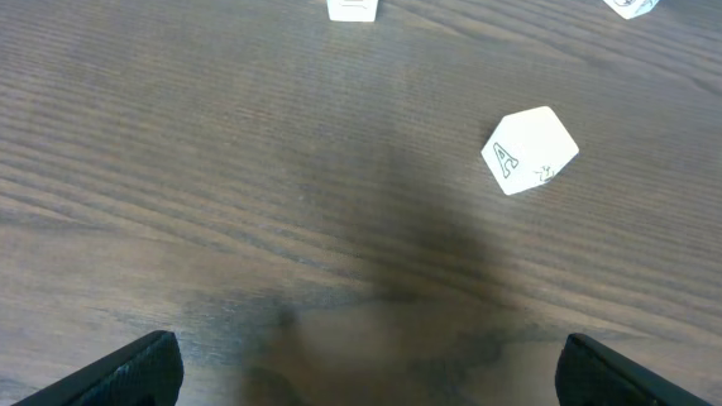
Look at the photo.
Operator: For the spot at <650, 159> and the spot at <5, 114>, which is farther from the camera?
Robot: the spot at <650, 159>
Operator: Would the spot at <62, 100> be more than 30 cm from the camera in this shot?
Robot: no
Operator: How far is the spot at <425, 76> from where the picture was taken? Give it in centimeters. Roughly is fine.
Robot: 25 cm
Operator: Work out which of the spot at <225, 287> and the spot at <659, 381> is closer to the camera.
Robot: the spot at <659, 381>
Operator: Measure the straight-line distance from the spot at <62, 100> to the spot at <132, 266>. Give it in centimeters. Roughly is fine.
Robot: 10 cm
